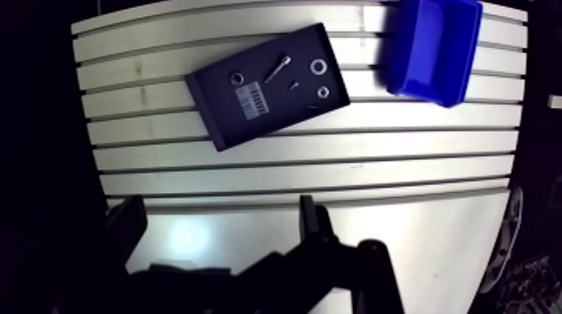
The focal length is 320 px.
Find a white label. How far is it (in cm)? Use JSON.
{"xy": [248, 93], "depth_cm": 46.5}
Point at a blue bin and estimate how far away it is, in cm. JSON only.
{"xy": [437, 25], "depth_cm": 42.3}
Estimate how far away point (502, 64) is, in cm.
44.0
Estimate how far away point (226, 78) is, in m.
0.457
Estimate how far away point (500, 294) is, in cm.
187.8
